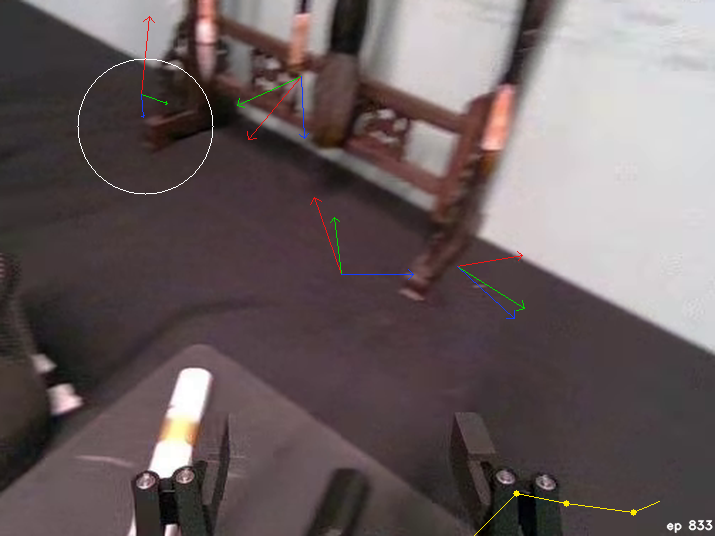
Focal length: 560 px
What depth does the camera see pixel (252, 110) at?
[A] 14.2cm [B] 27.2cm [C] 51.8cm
C
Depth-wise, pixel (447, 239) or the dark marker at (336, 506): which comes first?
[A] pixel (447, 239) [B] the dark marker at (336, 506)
B
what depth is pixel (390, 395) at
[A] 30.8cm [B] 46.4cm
A
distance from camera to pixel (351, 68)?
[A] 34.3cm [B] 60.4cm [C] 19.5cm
A
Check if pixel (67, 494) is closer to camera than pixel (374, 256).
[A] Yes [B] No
A
